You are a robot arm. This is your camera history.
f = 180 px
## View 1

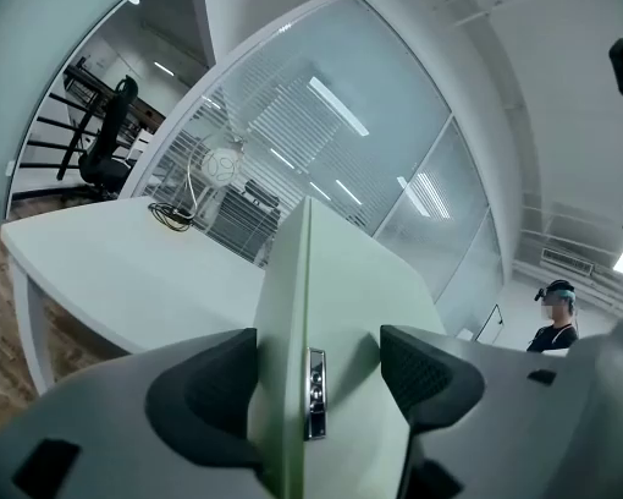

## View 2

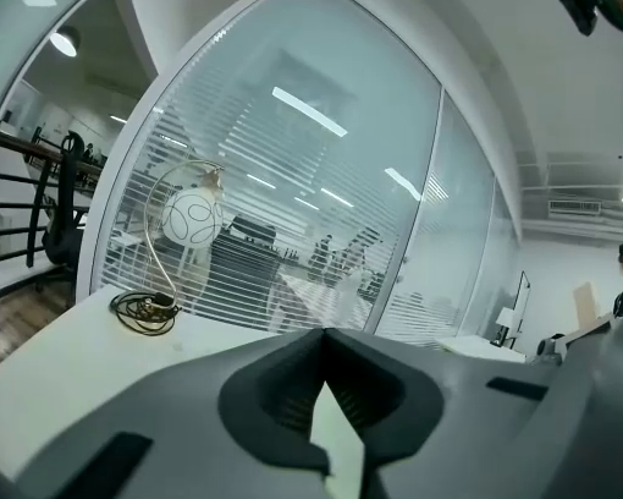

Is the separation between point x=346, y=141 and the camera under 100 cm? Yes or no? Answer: yes
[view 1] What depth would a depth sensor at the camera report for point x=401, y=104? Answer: 79.1 cm
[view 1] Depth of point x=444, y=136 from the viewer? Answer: 93.5 cm
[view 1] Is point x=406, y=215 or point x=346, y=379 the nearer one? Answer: point x=346, y=379
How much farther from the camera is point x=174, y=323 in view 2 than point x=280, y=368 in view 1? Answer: 30.6 cm
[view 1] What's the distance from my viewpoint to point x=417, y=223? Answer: 106.0 cm
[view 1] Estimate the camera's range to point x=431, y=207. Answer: 106.7 cm
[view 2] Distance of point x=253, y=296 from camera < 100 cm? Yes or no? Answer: yes
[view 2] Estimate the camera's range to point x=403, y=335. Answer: 85.2 cm
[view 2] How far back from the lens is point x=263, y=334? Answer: 53.7 cm
